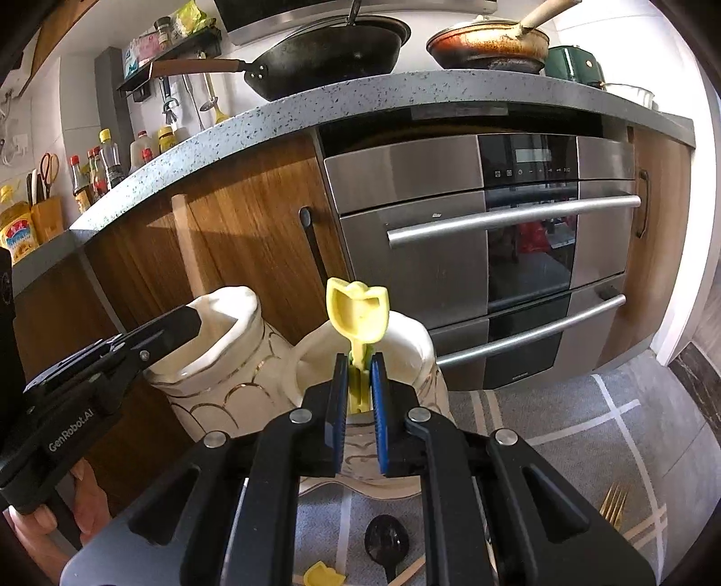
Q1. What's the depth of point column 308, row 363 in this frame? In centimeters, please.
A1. About 15.3 cm

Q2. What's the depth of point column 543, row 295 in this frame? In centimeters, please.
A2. About 42.2 cm

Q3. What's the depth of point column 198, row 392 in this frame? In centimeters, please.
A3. About 11.2 cm

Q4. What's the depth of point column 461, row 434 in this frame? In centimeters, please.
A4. About 6.9 cm

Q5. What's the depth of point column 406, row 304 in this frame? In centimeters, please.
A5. About 41.3 cm

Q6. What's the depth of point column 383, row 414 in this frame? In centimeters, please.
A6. About 8.2 cm

